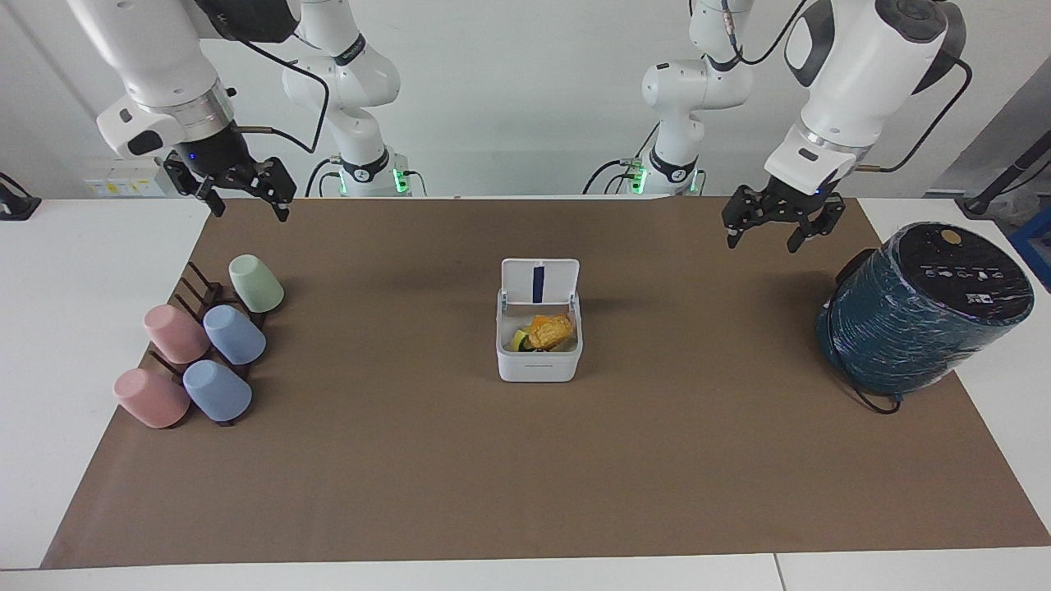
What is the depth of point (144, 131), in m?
0.523
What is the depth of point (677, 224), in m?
1.198
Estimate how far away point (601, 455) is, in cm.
87.5
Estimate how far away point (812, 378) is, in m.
0.971
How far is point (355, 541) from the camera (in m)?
0.787
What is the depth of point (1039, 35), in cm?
163.2
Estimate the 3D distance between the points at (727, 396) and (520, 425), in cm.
39.3
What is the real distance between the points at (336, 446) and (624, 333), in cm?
57.9
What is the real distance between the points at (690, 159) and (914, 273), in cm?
62.2
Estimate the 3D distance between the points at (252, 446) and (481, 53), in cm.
130.1
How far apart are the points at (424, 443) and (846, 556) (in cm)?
70.3
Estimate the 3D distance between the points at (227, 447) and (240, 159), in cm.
52.2
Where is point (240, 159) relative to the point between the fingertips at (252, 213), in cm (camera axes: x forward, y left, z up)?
-10.3, -4.1, 5.0
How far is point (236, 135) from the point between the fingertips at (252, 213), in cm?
15.0
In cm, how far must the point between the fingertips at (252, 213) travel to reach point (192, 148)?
15.8
